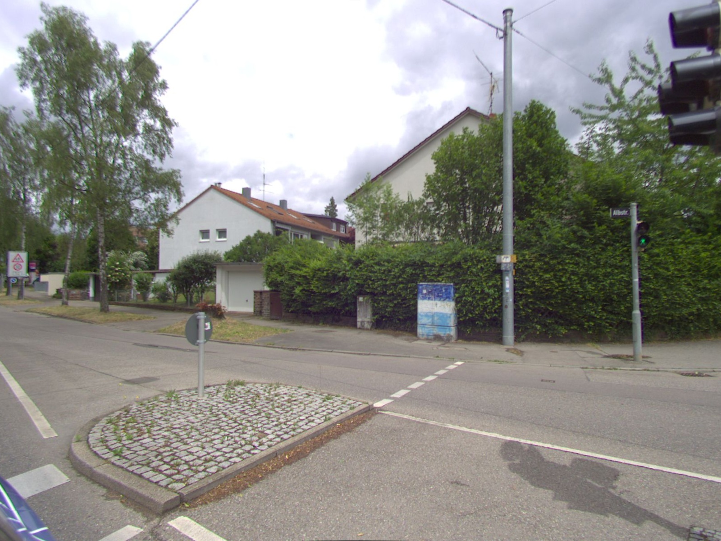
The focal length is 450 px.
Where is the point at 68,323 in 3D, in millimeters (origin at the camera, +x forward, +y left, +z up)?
(19793, 12889, -2299)

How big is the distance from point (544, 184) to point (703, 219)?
14.3 feet

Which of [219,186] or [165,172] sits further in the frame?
[219,186]

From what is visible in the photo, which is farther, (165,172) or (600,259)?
(165,172)

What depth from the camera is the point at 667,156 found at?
12.6 metres

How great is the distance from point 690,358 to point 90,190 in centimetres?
2466

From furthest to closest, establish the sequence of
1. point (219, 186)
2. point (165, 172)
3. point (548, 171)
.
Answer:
point (219, 186)
point (165, 172)
point (548, 171)

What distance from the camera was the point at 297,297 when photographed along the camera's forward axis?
17384mm

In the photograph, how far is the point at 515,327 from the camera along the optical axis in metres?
12.6

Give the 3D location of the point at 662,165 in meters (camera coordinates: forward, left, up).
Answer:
(12.65, -8.46, 2.87)

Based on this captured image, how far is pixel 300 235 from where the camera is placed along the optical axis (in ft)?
142

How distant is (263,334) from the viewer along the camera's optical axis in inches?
543

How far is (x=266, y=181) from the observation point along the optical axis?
162ft

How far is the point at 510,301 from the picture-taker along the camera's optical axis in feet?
40.3

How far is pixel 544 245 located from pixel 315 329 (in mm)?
8025

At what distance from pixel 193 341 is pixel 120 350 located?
241 centimetres

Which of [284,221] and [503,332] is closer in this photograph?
[503,332]

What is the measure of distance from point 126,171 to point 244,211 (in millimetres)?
17902

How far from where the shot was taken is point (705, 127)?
2346 millimetres

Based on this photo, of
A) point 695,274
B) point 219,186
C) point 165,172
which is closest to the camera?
point 695,274

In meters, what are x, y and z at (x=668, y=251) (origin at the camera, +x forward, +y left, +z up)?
(11.95, -8.16, 0.48)

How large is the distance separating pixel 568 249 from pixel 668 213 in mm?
3443

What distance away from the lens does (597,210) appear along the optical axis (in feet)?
41.4
